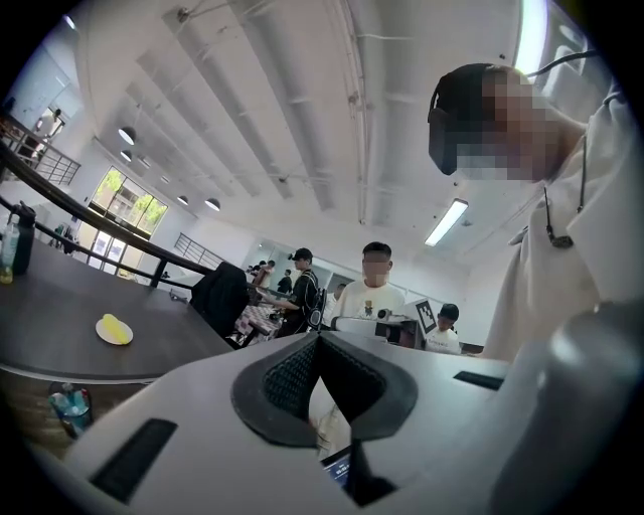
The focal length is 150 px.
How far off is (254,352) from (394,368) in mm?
72

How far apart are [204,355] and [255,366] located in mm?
629

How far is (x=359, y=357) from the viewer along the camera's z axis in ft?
0.227

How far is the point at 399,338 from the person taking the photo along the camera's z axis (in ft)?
0.712

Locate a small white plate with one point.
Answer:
[104,333]

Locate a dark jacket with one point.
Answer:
(219, 297)

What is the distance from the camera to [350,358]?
73 millimetres

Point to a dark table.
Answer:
(61, 312)

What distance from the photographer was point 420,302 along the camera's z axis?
0.237 m

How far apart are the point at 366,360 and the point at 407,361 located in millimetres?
20

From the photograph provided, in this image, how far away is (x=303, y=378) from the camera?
8.4 cm

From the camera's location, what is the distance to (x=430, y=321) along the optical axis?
22.7 cm

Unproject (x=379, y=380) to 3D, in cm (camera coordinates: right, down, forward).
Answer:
(2.4, 5.3, 5.2)

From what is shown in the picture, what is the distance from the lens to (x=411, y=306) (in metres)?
0.234

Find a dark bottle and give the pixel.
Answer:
(24,239)

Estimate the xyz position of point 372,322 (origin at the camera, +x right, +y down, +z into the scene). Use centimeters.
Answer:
(7.4, 9.6, 20.9)

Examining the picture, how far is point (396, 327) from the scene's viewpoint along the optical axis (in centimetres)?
22.0
